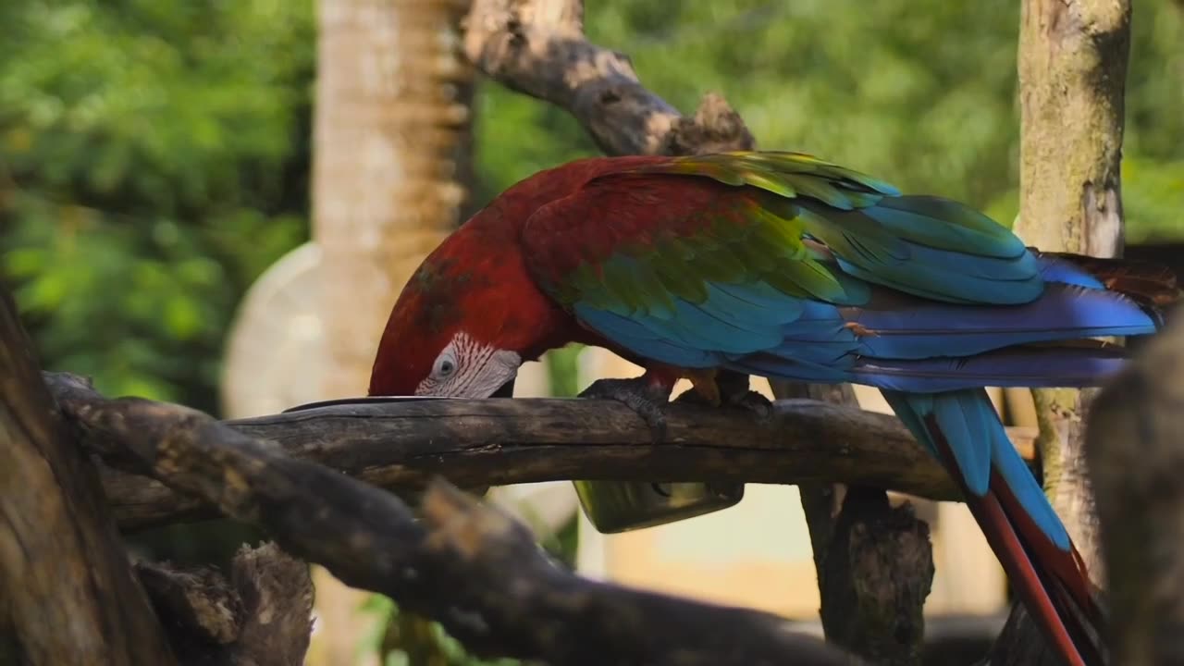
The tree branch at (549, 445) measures 0.05 m across.
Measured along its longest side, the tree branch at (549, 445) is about 0.61 m.
